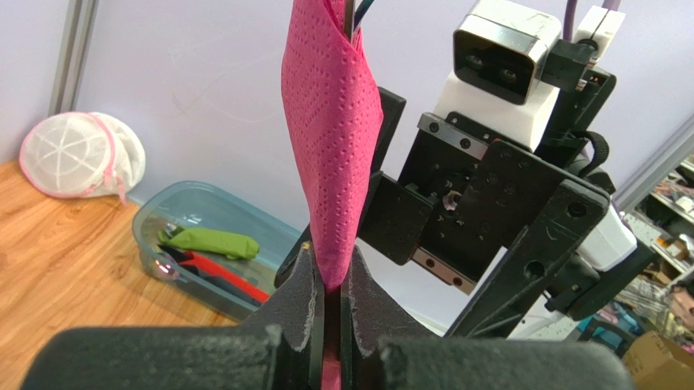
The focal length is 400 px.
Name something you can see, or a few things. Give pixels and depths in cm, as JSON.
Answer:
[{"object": "napkin", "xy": [335, 117], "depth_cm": 10.1}]

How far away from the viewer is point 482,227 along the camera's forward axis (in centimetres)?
22.3

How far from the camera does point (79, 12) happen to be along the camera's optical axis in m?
0.677

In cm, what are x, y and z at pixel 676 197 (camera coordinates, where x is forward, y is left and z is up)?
(405.7, -330.1, -2.9)

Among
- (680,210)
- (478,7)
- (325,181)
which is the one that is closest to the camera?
(325,181)

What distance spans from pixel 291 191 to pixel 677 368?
10.845 ft

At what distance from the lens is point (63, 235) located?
2.051 feet

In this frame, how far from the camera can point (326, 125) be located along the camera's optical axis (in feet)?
0.335

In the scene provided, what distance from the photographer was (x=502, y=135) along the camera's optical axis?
8.49 inches

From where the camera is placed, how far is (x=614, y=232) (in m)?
0.439

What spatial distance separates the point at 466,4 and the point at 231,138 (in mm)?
481

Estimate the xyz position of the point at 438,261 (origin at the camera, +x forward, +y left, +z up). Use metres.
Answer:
(0.249, -0.057, -0.042)

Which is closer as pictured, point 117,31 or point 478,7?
point 478,7

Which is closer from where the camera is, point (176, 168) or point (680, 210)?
point (176, 168)

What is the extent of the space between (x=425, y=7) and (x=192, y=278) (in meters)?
0.585

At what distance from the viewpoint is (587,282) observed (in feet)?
1.591

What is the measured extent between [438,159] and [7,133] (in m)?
0.774

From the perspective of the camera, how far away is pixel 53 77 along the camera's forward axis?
28.05 inches
